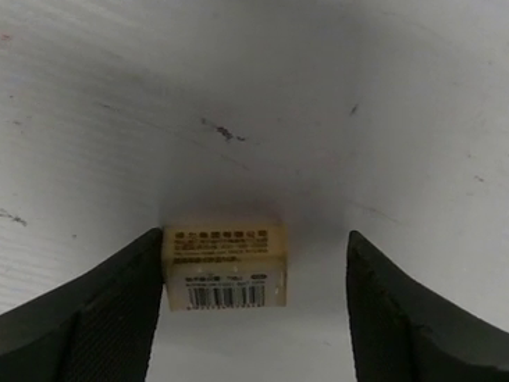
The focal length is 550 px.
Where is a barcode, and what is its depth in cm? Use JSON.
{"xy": [227, 296], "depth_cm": 14.8}
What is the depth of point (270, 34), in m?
0.114
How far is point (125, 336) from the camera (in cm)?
11.1
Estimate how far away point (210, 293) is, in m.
0.146
